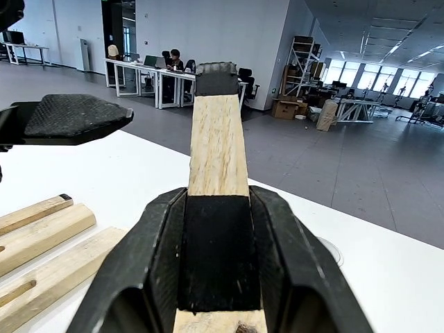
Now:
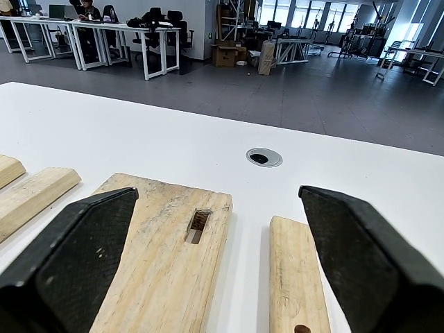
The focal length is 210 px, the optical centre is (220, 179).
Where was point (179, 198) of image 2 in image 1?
hidden
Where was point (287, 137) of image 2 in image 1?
[349, 228]
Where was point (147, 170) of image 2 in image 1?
hidden
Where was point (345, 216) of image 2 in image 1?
on the gripper
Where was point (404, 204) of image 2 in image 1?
out of view
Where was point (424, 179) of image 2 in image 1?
out of view
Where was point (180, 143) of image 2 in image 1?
hidden
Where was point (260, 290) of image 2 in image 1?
out of view
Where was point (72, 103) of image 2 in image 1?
[145, 152]
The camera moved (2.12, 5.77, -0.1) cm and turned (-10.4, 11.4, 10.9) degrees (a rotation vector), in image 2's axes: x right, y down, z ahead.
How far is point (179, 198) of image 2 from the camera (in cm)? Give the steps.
Same point in image 1: hidden, so can't triangulate
Estimated depth ≈ 21.3 cm
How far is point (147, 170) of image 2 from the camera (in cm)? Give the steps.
Same point in image 1: hidden, so can't triangulate
Estimated depth ≈ 29.2 cm
